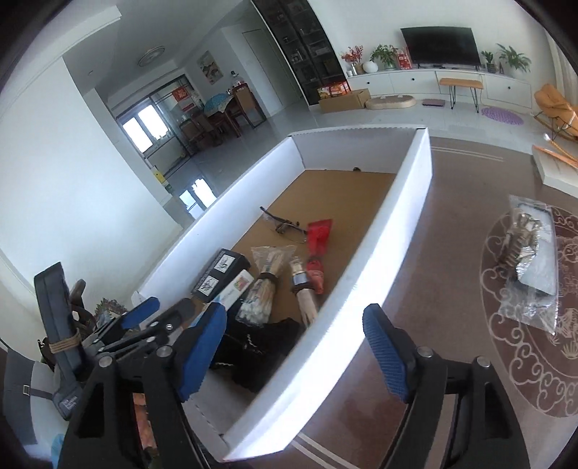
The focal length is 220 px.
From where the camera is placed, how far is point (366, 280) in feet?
0.566

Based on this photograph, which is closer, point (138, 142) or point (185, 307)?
point (185, 307)

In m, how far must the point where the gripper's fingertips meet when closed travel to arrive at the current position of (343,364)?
0.113

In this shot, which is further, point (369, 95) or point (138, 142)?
point (138, 142)

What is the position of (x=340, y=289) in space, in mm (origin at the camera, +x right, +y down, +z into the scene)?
(35, 30, 156)

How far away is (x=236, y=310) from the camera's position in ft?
0.918

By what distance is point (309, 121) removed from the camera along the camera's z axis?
266.2 centimetres

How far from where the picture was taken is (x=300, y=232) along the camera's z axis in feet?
1.211

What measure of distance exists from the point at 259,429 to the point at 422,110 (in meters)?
2.625

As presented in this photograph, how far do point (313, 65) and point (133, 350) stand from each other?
140.57 inches

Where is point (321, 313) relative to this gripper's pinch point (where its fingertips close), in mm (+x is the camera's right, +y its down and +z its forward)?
(19, 9, 20)

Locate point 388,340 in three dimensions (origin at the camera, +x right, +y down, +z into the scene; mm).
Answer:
(38, 37, 77)

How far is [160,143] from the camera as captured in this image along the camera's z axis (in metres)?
4.201

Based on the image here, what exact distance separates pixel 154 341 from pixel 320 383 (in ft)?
0.452

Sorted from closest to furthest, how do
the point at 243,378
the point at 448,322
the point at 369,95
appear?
the point at 448,322, the point at 243,378, the point at 369,95

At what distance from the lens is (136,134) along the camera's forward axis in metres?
3.734

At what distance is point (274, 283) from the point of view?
0.306 metres

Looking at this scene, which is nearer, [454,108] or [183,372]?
[183,372]

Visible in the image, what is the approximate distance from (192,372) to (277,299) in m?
0.230

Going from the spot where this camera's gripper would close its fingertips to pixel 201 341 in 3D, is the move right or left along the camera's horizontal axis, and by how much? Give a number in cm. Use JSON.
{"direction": "left", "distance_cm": 3.8}

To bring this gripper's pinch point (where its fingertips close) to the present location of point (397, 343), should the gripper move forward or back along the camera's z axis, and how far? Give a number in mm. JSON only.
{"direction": "back", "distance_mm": 56}

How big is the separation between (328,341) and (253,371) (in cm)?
12.6

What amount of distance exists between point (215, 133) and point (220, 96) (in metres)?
0.794

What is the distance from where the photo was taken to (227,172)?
2488 mm

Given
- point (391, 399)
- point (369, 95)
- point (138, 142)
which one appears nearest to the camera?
point (391, 399)

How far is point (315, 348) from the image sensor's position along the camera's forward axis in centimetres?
13.8

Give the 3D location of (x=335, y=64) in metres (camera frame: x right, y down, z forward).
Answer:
(0.589, -2.498, 2.229)
